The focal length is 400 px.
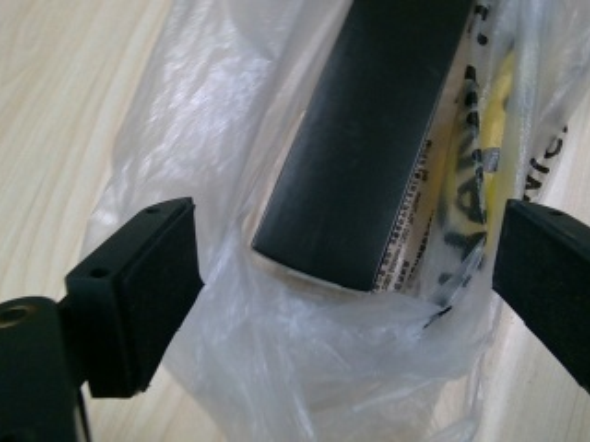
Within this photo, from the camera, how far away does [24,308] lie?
0.071 m

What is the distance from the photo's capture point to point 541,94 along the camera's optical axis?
0.170 meters

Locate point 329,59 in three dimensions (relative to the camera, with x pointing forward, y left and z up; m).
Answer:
(0.164, -0.014, 0.067)

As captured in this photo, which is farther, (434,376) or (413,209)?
(413,209)

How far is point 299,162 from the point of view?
155 mm

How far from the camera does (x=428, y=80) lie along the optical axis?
157mm

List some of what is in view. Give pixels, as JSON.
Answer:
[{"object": "bag", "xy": [207, 120]}]

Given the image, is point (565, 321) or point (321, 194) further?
point (321, 194)

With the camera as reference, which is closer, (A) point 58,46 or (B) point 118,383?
(B) point 118,383

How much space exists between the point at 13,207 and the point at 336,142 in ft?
0.634

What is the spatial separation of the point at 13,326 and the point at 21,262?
0.192 m

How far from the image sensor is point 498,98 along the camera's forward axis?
0.169 metres

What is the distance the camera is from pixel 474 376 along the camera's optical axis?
18.1 cm

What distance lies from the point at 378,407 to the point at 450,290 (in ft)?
0.224

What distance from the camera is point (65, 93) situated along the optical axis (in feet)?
0.806

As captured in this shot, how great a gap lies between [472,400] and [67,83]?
0.282 m

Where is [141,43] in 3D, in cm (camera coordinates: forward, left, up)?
(24.6, 9.2, 10.7)

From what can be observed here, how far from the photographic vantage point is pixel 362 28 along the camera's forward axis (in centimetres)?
16.5
